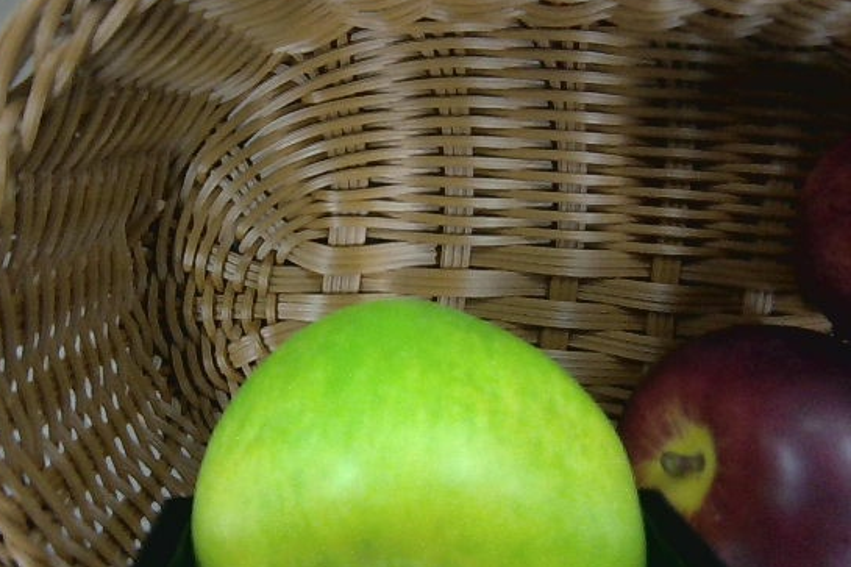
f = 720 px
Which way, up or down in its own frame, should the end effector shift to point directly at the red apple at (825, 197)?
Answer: up
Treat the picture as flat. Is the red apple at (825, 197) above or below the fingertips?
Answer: above
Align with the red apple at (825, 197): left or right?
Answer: right
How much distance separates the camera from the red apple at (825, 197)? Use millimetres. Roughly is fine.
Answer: 188 mm
